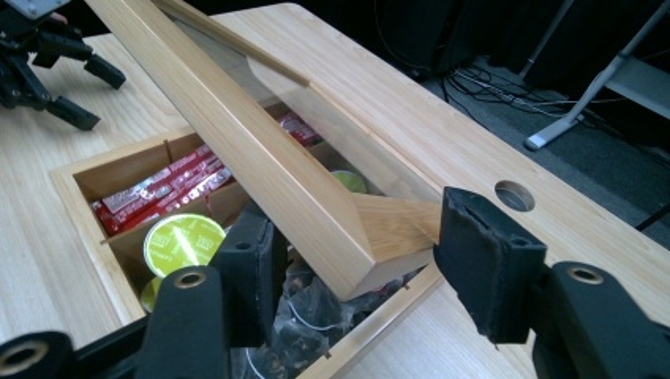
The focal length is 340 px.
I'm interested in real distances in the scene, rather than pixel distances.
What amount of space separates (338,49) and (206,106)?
52.8 centimetres

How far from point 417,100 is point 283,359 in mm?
423

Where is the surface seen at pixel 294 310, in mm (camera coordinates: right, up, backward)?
(-26, -79, -225)

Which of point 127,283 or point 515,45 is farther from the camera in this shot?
point 515,45

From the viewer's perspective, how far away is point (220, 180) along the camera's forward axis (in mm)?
276

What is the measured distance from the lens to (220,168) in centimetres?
28.1

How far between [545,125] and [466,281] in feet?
6.450

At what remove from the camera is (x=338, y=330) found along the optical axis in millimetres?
219

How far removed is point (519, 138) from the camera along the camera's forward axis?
161.3 centimetres

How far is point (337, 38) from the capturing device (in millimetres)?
600

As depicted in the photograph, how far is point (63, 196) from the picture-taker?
231 mm

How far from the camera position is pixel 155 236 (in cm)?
22.2

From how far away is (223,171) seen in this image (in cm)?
27.9

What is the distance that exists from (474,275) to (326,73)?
19.18 inches

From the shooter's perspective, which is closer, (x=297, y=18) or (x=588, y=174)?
(x=297, y=18)

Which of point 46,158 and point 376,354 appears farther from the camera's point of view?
point 46,158

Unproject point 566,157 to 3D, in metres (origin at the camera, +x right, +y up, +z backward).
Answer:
(1.073, 0.150, -1.578)
